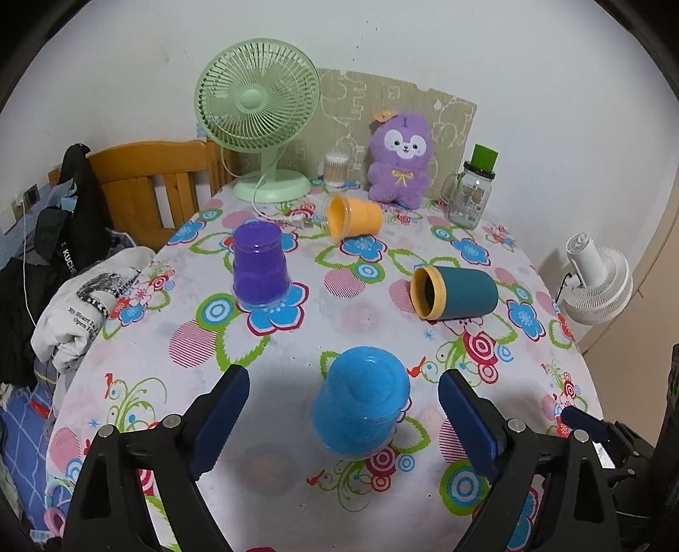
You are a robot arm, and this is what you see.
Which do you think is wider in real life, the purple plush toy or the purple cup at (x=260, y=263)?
purple plush toy
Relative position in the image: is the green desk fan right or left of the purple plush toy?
left
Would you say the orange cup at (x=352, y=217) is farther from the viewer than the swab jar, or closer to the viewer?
closer
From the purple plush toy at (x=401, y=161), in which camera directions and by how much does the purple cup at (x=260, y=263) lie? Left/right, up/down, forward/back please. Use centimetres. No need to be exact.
21 to the left, 24 down and 22 back
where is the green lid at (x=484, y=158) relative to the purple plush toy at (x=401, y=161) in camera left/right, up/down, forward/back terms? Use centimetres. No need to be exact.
16 to the right, 0 up and 7 back
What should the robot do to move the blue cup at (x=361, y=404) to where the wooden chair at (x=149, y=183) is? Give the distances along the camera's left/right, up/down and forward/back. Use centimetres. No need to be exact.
60 to the left, 41 up and 43 forward
